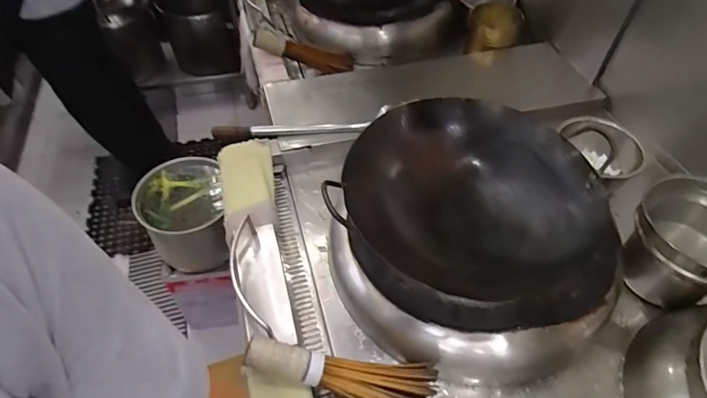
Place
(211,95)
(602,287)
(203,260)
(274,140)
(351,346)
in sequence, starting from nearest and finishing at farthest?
(602,287)
(351,346)
(274,140)
(203,260)
(211,95)

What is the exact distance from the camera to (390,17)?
54.88 inches

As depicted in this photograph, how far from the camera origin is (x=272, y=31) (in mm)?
1410

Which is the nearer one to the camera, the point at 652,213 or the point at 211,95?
the point at 652,213

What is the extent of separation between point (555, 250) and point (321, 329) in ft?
1.459

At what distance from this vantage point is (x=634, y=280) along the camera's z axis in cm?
89.7

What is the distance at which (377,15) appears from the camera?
53.93 inches

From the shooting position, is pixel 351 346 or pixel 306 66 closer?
pixel 351 346

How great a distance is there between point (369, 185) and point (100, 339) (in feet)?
1.920

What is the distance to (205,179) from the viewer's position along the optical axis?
1.321m

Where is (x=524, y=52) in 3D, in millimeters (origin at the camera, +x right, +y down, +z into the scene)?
(518, -442, 1341)

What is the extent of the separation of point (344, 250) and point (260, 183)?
0.293m

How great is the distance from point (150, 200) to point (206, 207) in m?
0.177

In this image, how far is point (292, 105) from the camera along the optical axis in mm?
1313

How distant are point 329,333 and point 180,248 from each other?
66.6 centimetres

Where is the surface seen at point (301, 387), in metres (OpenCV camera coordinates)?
(-0.081, 0.297, 0.697)

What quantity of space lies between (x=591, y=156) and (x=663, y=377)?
1.857ft

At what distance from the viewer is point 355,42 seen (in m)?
1.405

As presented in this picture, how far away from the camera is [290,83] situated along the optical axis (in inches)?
49.59

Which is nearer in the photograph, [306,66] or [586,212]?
[586,212]

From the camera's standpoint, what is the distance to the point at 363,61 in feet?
4.666

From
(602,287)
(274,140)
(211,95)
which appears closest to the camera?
(602,287)

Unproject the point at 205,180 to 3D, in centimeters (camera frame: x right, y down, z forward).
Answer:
(-44.0, -5.4, 131.8)
